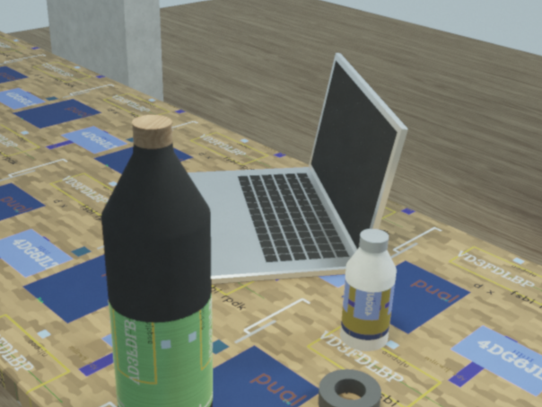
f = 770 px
**Estimate the real-world distance between the laptop seen at x=310, y=199 and the surface at x=319, y=217.**
0.062 metres

**How much farther from the viewer is the laptop seen at x=310, y=199 than the surface at x=364, y=255?**
0.344 metres

**Estimate the real-world distance between the surface at x=284, y=160 and the bottle seen at x=368, y=294.**
0.530 metres

